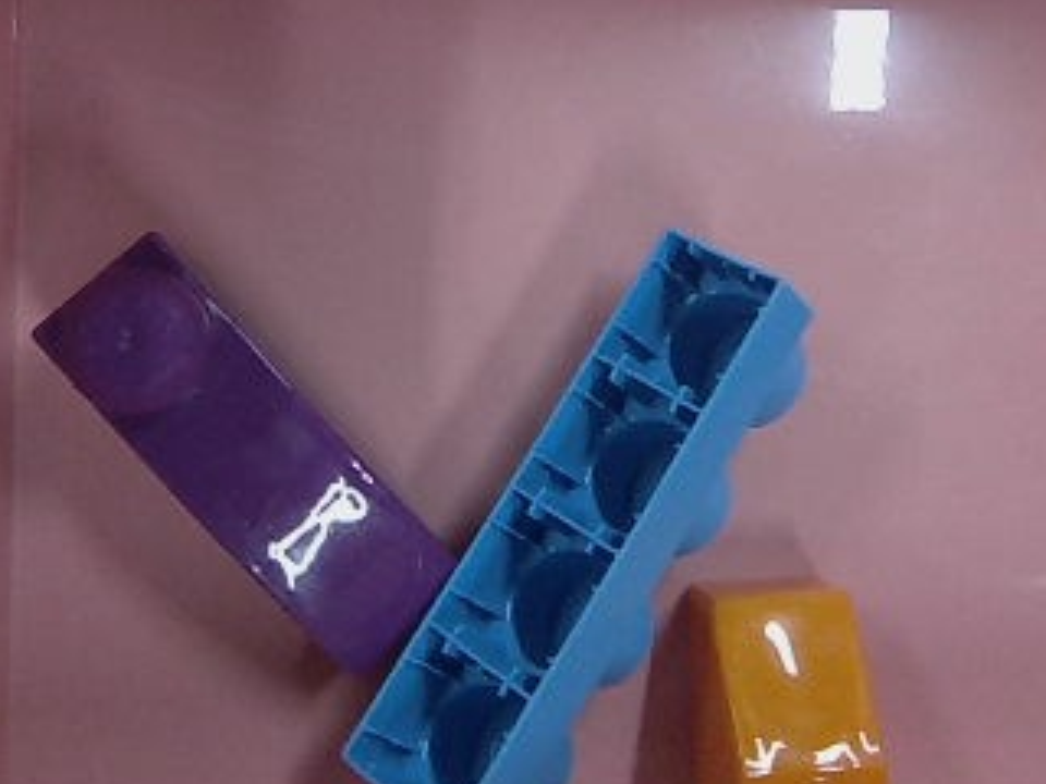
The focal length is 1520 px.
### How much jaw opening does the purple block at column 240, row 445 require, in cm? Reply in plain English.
The width of the purple block at column 240, row 445 is 3.1 centimetres.

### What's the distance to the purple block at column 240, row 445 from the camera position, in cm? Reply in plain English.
Looking through the camera, the purple block at column 240, row 445 is about 30.5 centimetres away.

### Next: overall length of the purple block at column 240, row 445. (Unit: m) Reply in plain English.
In real life, the purple block at column 240, row 445 is about 0.096 metres long.

